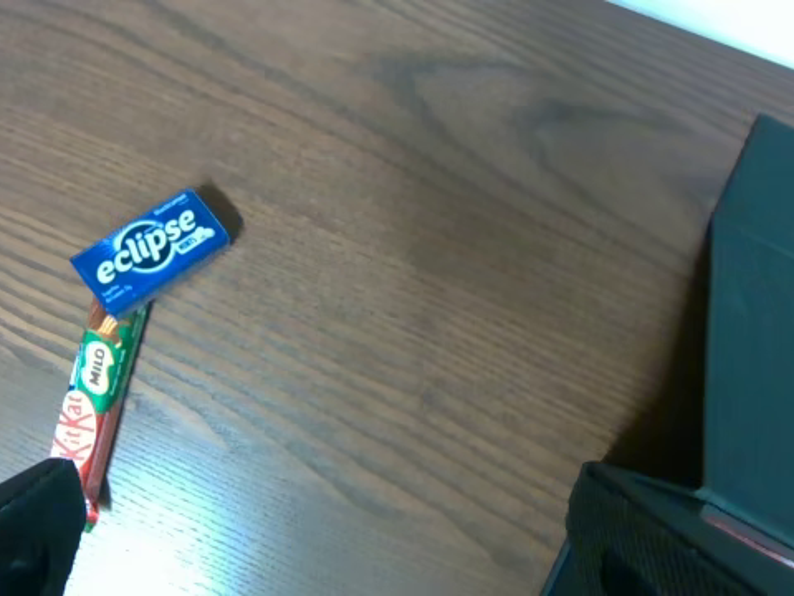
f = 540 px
Operator: I need the distance between the fingertips and the blue packet.
Robot: 0.225 m.
Operator: What lateral offset separates the green-and-red KitKat Milo bar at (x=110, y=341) from the gripper's fingertips?
Robot: Left by 0.117 m.
Operator: Robot self-check: advance 0.4 m in gripper direction; still short of the green-and-red KitKat Milo bar? Answer yes or no.
Robot: No.
